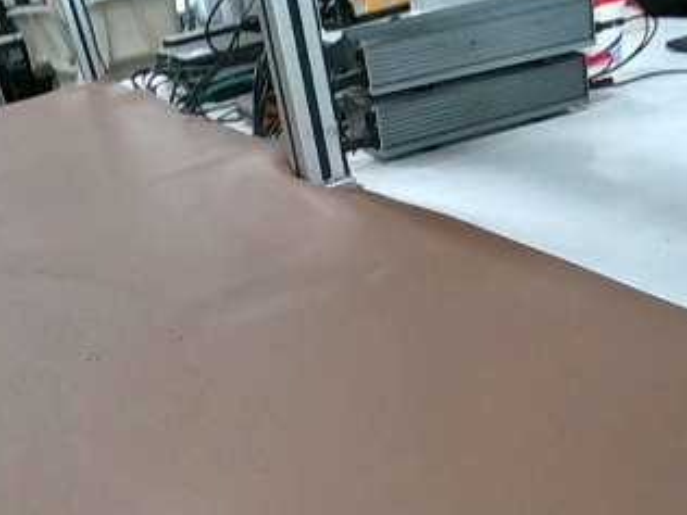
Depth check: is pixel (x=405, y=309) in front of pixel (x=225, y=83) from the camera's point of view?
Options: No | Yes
Yes
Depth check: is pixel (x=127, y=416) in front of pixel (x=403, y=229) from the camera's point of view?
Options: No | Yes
Yes
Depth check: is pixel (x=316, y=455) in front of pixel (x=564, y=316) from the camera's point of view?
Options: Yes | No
Yes
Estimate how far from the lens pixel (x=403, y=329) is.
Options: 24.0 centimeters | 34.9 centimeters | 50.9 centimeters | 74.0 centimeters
50.9 centimeters
